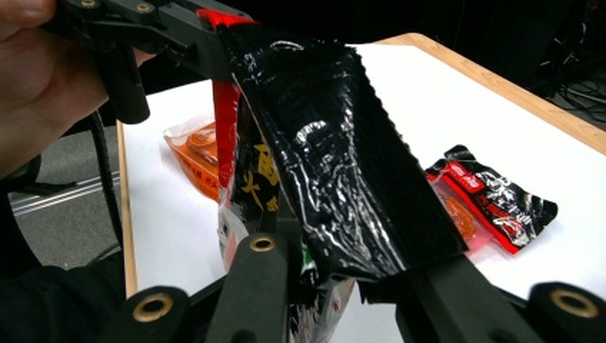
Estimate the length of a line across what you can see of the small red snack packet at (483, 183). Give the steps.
True size ≈ 11.3 cm
Edge pixels: (448, 152), (538, 233)
Size in pixels = √((538 − 448)² + (233 − 152)²) = 121 px
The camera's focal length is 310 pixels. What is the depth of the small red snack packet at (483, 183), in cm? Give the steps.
Distance from the camera = focal length × true size / size in pixels = 310 × 11.3 / 121 = 29.0 cm
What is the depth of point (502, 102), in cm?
43.1
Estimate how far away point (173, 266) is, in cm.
28.4
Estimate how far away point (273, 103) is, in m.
0.083
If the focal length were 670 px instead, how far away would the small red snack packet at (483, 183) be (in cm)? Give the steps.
Distance from the camera = focal length × true size / size in pixels = 670 × 11.3 / 121 = 62.6 cm
